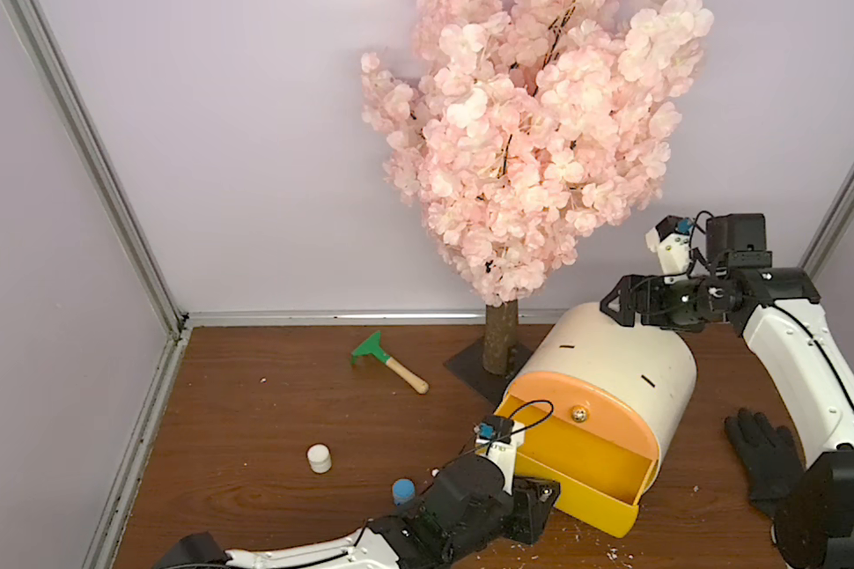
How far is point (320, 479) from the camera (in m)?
1.01
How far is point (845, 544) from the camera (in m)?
0.54
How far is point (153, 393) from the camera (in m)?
1.19
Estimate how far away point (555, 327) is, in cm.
95.1
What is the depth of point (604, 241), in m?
0.85
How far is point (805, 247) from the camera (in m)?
1.13
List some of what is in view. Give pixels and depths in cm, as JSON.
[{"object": "pink cherry blossom tree", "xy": [505, 165], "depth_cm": 68.4}, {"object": "green toy hammer", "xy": [374, 343], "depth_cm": 115.0}]
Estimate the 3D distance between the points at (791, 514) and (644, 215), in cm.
41.8
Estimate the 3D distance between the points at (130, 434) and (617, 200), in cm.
90.9
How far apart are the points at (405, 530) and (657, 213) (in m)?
0.52
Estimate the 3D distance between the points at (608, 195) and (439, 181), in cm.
18.4
